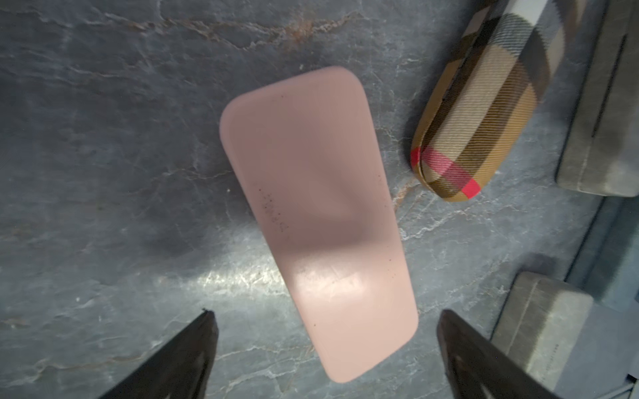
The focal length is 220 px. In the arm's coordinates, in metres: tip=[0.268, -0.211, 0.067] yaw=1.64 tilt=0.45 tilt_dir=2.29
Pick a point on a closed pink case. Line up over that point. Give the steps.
Closed pink case: pixel (318, 221)
Where the gripper would land: (308, 297)
Gap right in the image ≈ 0.005 m
Gap up in the image ≈ 0.037 m
Image right, in the arm's axes = (cos(yaw), sin(yaw)) = (cos(1.64), sin(1.64)) = (-0.069, 0.998)
Image up, in the arm's axes = (-sin(yaw), cos(yaw)) = (-0.998, -0.069)
Move = gap right * image right + gap up * image up = 0.005 * (-0.069, 0.998) + 0.037 * (-0.998, -0.069) = (-0.037, 0.002) m
Goal = tip + move = (0.268, -0.211) + (-0.037, 0.002) = (0.231, -0.209) m
Distance to move = sqrt((-0.037)^2 + 0.002^2) = 0.037 m
Lined up already (within 0.02 m)? 0.037 >= 0.02, so no
